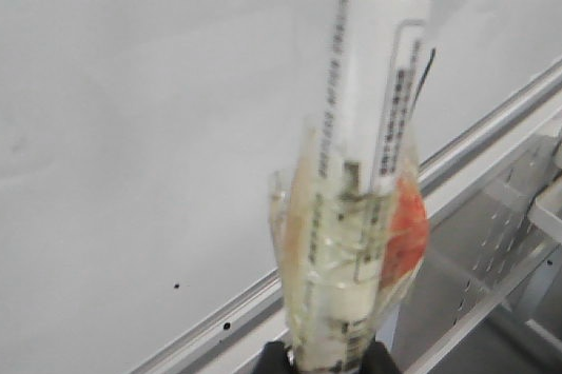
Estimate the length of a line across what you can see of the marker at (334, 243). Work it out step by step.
Physical size ≈ 3.5 cm
Edge pixels: (274, 241), (425, 247)
Apparent size = √((425 - 274)² + (247 - 241)²) = 151 px
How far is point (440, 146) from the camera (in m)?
0.293
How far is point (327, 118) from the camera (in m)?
0.085
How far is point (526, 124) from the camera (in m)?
0.381
